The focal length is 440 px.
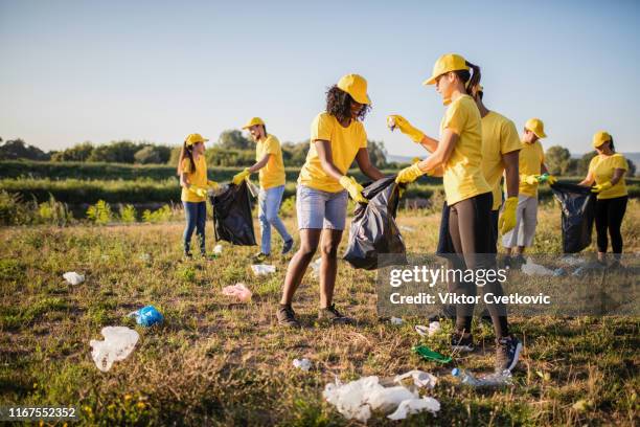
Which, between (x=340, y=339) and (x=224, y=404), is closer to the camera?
(x=224, y=404)

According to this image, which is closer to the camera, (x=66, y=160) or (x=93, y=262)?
(x=93, y=262)

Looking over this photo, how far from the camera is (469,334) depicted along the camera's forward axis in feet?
9.82

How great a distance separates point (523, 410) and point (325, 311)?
1.65 metres

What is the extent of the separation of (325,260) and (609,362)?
1952mm

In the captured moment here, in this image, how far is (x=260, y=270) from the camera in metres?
4.88

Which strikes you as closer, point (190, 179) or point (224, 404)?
point (224, 404)

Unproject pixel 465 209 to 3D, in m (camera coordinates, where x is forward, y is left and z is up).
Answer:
(2.67, -0.89, 0.02)

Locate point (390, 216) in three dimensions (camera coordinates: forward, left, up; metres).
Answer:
(3.04, -0.49, -0.02)

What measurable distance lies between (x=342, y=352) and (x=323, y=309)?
655mm

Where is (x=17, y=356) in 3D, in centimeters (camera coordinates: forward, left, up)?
(275, 190, -90)

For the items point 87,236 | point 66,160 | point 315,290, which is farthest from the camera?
point 66,160

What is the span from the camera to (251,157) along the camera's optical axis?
41625 millimetres

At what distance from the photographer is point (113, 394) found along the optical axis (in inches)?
85.0

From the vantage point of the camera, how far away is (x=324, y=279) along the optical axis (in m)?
3.45

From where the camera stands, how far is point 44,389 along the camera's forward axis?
2271 millimetres

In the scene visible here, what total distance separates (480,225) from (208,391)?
1794mm

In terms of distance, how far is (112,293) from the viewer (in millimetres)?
4137

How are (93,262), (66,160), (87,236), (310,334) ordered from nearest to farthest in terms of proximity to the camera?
(310,334) < (93,262) < (87,236) < (66,160)

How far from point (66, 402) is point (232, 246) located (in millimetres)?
4417

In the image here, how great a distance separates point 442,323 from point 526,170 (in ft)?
8.40

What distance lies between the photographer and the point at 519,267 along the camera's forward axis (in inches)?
200

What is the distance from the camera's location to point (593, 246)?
21.6ft
